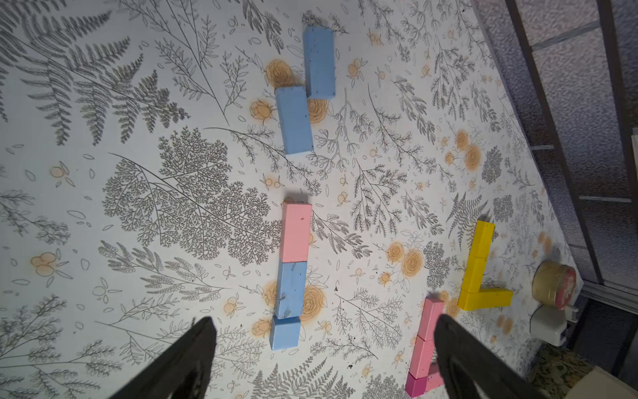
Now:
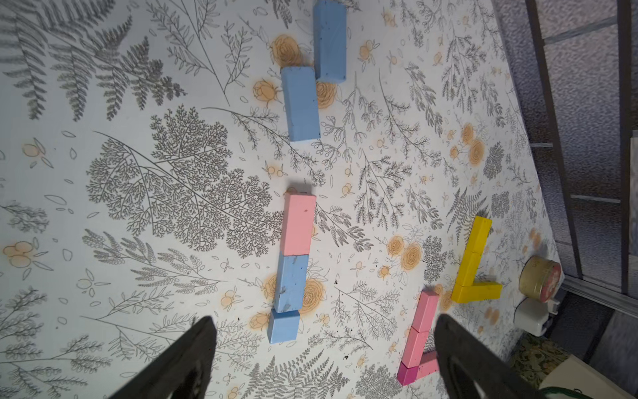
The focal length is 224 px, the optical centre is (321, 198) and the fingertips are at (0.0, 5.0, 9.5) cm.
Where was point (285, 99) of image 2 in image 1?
[280, 116]
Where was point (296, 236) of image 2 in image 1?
[294, 243]
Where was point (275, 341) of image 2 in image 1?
[277, 348]
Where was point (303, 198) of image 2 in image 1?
[299, 207]
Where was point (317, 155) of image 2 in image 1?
[312, 166]
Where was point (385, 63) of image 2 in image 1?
[374, 78]
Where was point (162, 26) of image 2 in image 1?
[169, 60]
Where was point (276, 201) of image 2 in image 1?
[275, 210]
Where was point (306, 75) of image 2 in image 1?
[298, 94]
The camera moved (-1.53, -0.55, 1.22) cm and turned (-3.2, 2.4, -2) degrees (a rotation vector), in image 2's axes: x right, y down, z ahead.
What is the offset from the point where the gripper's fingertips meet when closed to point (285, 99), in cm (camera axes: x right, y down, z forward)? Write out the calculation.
Same point in image 1: (280, 116)
Lens distortion: small
Corrected for the turn = (280, 116) rotated by (3.2, -2.4, 2) degrees = (272, 99)
Disparity in x = 272 - 285 = -13 px
Pixels from centre = 272 - 321 = -49 px
Depth = (focal length · move right - pixels from centre · move ahead) / disparity = (224 · (-1.53) - (-49) · 1.22) / (-13) = (-342.72 - (-59.78)) / (-13) = -282.94 / (-13) = 21.8 cm
Right of the camera ≈ -3.5 cm
Down from the camera ≈ -9.0 cm
From the fingertips = (right, down, depth) - fingertips = (-3.5, -9.0, 21.8) - (0.0, 5.0, 9.5) = (-3.5, -14.0, 12.3) cm
If I closed now, would that point be between the fingertips? no
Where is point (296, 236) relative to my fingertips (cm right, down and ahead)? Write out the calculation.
Same point in image 1: (294, 243)
Lens distortion: small
Corrected for the turn = (294, 243) rotated by (3.2, -2.4, 2) degrees = (283, 229)
Disparity in x = 283 - 296 = -13 px
Pixels from centre = 283 - 321 = -38 px
Depth = (focal length · move right - pixels from centre · move ahead) / disparity = (224 · (-1.53) - (-38) · 1.22) / (-13) = (-342.72 - (-46.36)) / (-13) = -296.36 / (-13) = 22.8 cm
Right of the camera ≈ -2.6 cm
Down from the camera ≈ 3.6 cm
From the fingertips = (right, down, depth) - fingertips = (-2.6, 3.6, 22.8) - (0.0, 5.0, 9.5) = (-2.6, -1.4, 13.3) cm
If I closed now, would that point be between the fingertips? no
